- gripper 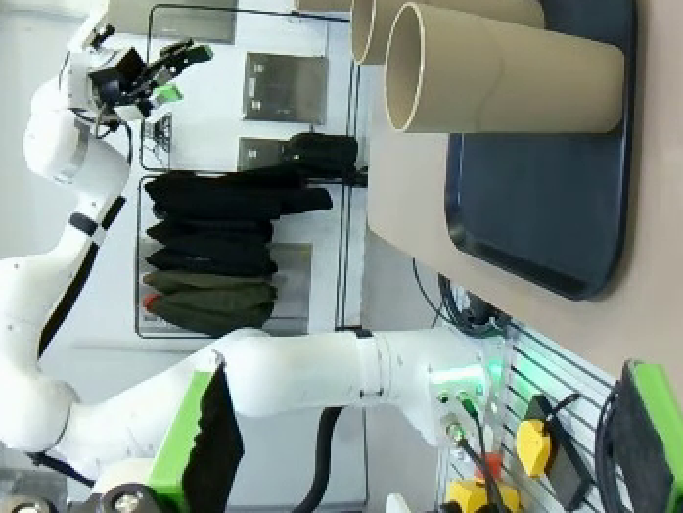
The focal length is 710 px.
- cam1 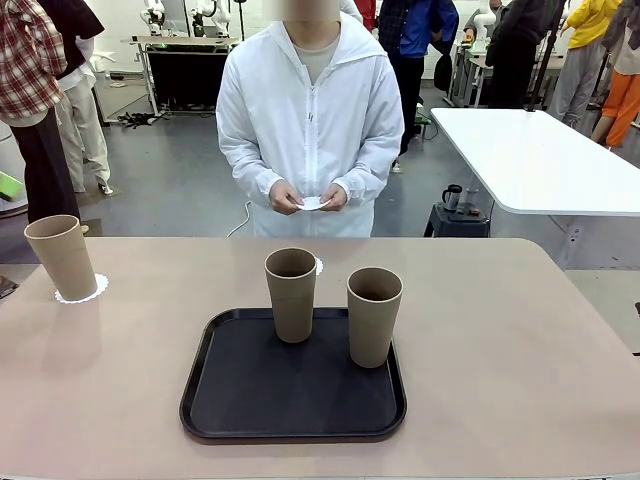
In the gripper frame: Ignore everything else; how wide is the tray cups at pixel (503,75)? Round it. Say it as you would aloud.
Eight centimetres.

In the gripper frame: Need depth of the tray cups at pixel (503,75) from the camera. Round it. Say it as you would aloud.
Forty-four centimetres.

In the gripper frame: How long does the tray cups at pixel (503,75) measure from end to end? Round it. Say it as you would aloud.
Seventeen centimetres.

